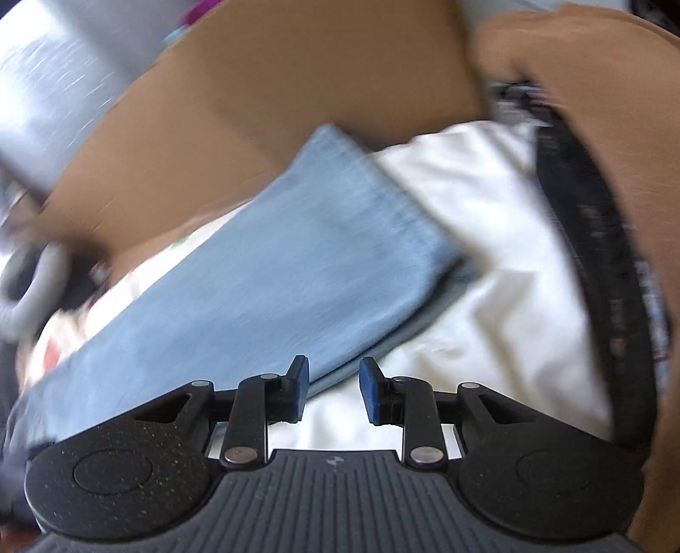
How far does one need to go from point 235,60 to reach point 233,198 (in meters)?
0.20

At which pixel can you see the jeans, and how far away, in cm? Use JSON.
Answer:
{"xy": [264, 289], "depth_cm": 26.8}

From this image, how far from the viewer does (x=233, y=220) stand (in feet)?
1.13

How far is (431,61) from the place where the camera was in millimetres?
195

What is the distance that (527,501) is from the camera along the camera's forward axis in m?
0.04

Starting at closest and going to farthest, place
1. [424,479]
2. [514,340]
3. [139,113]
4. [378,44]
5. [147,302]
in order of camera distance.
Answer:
[424,479]
[514,340]
[378,44]
[139,113]
[147,302]

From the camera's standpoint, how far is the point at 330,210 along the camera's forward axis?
0.27 meters

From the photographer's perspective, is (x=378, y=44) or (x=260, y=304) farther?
(x=260, y=304)

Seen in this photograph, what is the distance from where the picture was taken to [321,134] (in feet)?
0.91

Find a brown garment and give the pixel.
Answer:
[616,128]

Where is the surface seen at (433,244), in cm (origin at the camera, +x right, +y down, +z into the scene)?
(6.2, -2.9, 19.9)

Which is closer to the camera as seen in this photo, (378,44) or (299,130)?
(378,44)

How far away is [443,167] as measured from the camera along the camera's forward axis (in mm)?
231

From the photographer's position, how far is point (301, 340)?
22.5cm

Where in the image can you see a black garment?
(595, 238)

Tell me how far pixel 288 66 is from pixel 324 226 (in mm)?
145

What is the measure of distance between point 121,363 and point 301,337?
287 mm

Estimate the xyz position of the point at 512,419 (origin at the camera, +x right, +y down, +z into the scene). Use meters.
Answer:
(0.045, 0.034, 0.068)

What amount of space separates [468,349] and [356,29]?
0.775 feet

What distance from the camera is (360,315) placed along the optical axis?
211 millimetres
